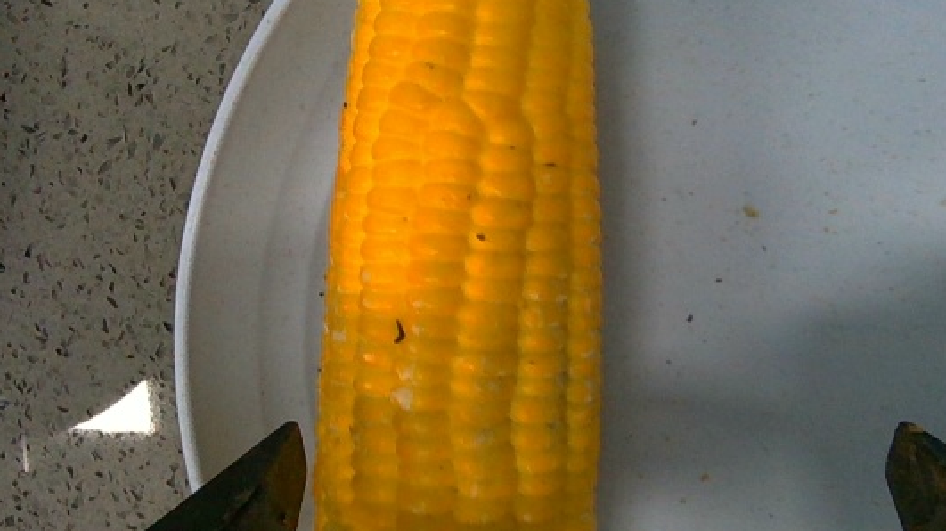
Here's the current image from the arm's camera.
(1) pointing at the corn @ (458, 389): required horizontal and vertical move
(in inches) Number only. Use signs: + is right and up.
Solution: [-0.7, +0.2]
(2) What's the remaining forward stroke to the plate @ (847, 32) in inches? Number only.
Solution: 2.4
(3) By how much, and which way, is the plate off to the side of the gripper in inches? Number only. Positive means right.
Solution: +2.1
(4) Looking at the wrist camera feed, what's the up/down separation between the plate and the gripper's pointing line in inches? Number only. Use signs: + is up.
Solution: +1.7
